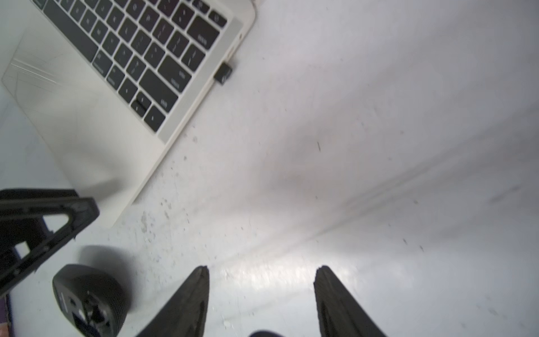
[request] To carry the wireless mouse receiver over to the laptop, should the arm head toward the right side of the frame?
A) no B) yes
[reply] A
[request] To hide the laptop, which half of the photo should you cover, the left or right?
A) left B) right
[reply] A
